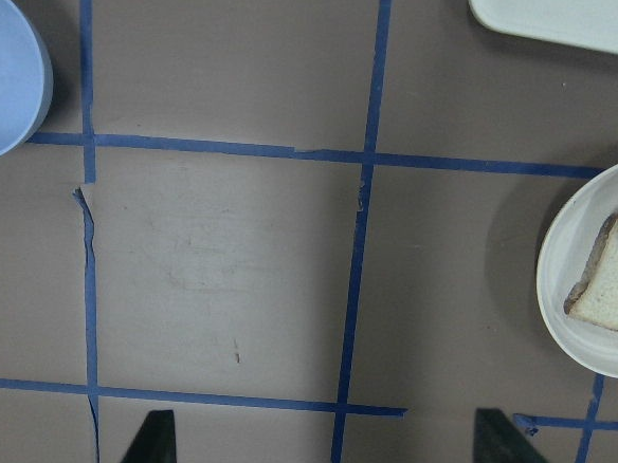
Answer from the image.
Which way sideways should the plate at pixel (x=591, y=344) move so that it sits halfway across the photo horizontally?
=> left
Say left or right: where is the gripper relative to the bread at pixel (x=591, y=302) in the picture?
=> left
